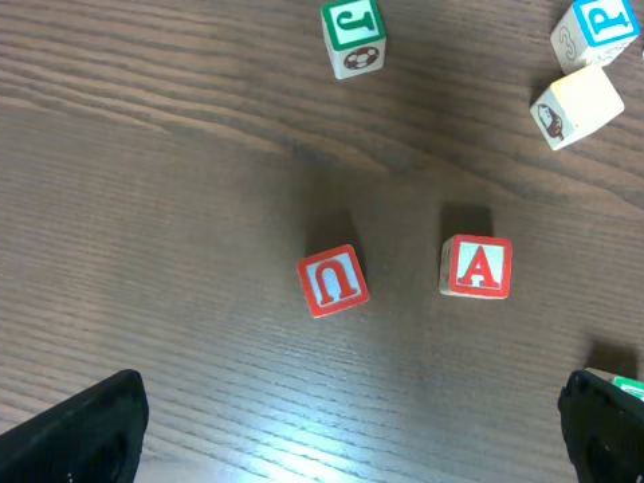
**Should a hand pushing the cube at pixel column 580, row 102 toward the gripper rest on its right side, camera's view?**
yes

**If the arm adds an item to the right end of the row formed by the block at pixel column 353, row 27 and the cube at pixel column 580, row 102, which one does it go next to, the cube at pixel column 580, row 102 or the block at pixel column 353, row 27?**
the cube

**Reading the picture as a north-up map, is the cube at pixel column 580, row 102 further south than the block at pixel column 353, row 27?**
yes

